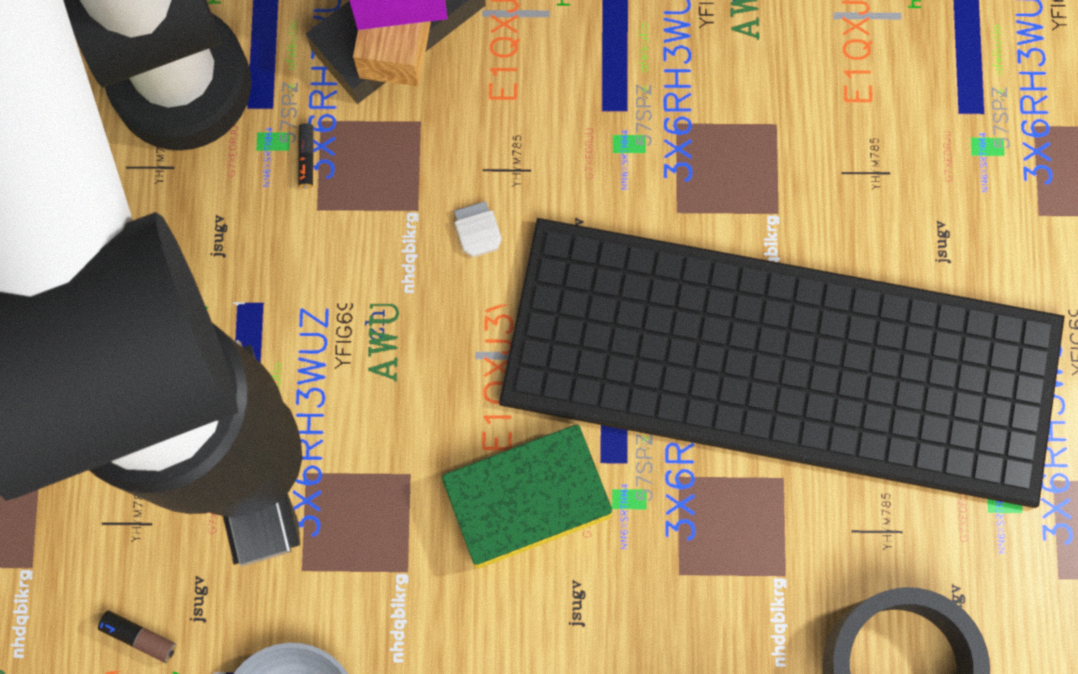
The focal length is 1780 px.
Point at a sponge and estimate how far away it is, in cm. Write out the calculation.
Position in the image: (527, 496)
Opposite edges: (458, 522), (596, 469)
Size in pixels = sqrt((596 - 458)**2 + (522 - 469)**2) = 148 px
Physical size ~ 9.5 cm
Depth = focal length * physical size / size in pixels = 1780 * 9.5 / 148 = 114.3 cm
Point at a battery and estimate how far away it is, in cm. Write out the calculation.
Position in the image: (306, 155)
Opposite edges: (306, 123), (306, 188)
Size in pixels = 188 - 123 = 65 px
Physical size ~ 4.6 cm
Depth = focal length * physical size / size in pixels = 1780 * 4.6 / 65 = 126.0 cm
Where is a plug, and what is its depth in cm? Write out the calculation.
Position in the image: (477, 230)
Opposite edges: (470, 205), (484, 253)
Size in pixels = sqrt((484 - 470)**2 + (253 - 205)**2) = 50 px
Physical size ~ 3.5 cm
Depth = focal length * physical size / size in pixels = 1780 * 3.5 / 50 = 124.6 cm
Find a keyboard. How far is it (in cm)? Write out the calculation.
Position in the image: (785, 362)
Opposite edges: (518, 310), (1051, 412)
Size in pixels = sqrt((1051 - 518)**2 + (412 - 310)**2) = 543 px
Physical size ~ 35.7 cm
Depth = focal length * physical size / size in pixels = 1780 * 35.7 / 543 = 117.0 cm
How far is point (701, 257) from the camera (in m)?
1.193
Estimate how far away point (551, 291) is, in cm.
118.6
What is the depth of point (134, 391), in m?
0.567
